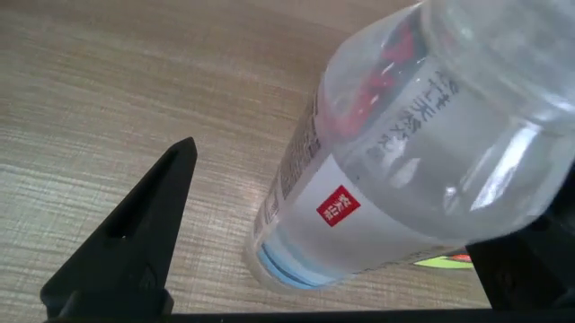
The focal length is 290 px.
### What's the camera depth reading for pixel [216, 186]?
Options: 27.2 inches | 8.3 inches | 15.0 inches
8.3 inches

### Estimate how far from the lens pixel [155, 153] is.
Options: 2.7 inches | 1.5 inches | 8.3 inches | 4.7 inches
8.3 inches

### What's the depth of pixel [111, 265] in this frame?
Options: 8.5 inches | 4.8 inches | 15.2 inches | 2.7 inches
2.7 inches

### Estimate the camera's range to pixel [131, 170].
Options: 7.9 inches | 12.6 inches | 20.3 inches
7.9 inches

